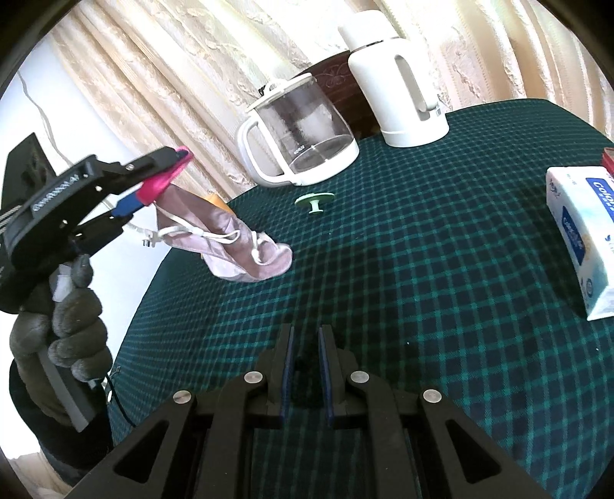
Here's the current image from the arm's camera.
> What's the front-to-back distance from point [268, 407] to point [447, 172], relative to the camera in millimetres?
174
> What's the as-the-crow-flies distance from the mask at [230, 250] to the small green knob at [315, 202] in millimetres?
155
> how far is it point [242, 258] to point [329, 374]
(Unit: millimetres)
163
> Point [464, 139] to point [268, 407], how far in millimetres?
403
